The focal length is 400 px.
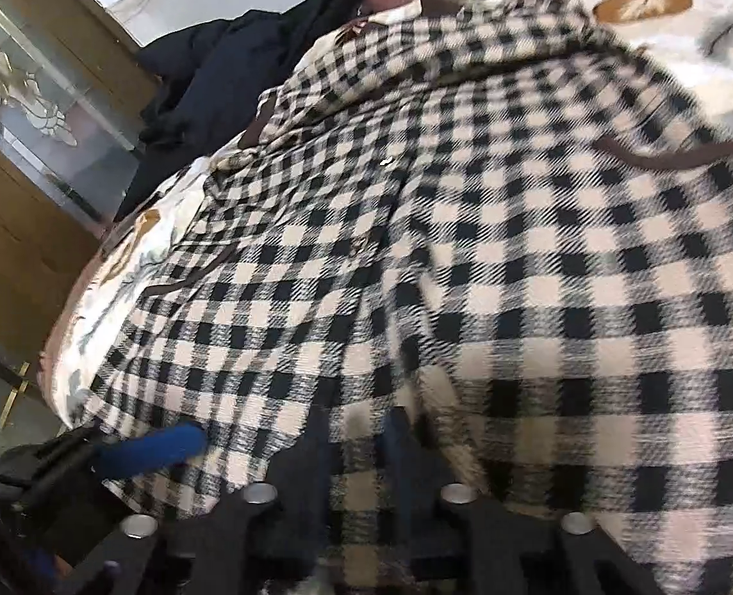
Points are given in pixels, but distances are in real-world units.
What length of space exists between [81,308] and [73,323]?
0.028 metres

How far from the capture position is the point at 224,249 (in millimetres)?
312

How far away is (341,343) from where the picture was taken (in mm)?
177

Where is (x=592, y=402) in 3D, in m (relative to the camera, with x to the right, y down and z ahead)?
(0.074, 0.034, 0.110)

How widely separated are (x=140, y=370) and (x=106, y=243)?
1.893 ft

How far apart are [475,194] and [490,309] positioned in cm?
7.8

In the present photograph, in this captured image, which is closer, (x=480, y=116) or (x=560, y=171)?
(x=560, y=171)

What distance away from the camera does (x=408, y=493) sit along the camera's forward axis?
73mm

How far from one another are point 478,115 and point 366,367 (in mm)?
199

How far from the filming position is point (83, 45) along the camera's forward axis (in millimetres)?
861

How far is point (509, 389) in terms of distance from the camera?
0.424 feet

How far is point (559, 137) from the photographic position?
0.196 metres

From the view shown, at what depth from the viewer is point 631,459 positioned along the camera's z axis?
0.093 m

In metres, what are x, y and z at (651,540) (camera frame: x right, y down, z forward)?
(0.084, 0.069, 0.075)

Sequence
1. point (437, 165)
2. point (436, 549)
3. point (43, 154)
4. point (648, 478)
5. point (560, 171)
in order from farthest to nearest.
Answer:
point (43, 154) > point (437, 165) > point (560, 171) > point (648, 478) > point (436, 549)

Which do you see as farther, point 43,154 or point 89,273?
point 43,154

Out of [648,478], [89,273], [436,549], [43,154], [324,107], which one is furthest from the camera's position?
[43,154]

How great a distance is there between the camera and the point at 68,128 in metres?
0.888

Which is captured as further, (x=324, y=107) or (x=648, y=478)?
(x=324, y=107)

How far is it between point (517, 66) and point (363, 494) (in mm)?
331

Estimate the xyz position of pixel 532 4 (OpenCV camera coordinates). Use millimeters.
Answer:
(177, -312, 302)

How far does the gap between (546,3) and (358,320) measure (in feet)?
1.257

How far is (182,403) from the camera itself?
0.207 m
